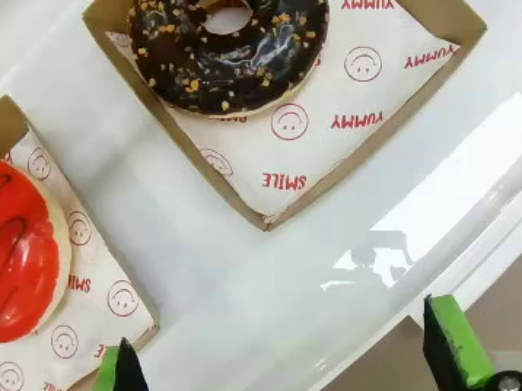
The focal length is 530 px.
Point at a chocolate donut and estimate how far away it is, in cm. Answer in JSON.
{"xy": [209, 73], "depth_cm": 22.6}
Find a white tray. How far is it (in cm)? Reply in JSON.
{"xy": [264, 311], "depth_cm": 23.3}
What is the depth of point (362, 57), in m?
0.236
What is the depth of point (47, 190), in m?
0.246
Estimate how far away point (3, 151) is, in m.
0.270
